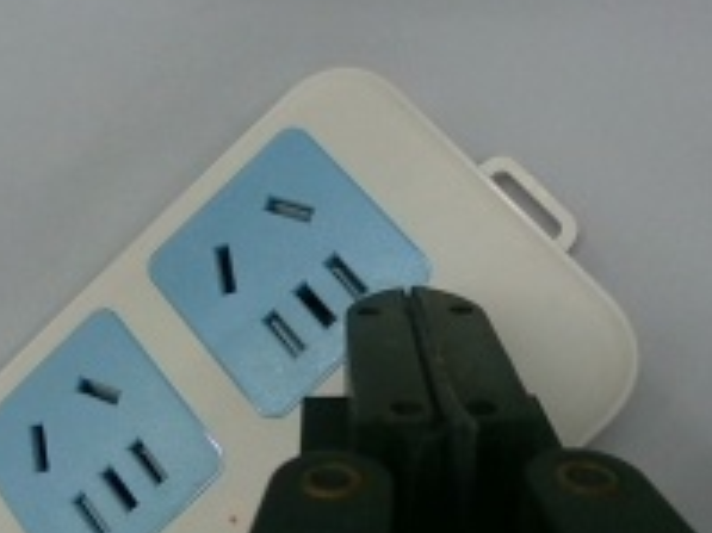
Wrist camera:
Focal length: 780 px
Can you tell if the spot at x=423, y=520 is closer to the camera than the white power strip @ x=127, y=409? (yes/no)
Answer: yes
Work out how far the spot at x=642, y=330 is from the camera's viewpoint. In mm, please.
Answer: about 134 millimetres
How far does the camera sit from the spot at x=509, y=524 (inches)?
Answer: about 3.0 inches
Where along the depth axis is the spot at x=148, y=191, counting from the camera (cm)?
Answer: about 16.3 centimetres
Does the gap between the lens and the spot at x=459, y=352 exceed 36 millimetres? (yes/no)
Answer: yes
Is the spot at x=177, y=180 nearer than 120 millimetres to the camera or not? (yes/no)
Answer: no
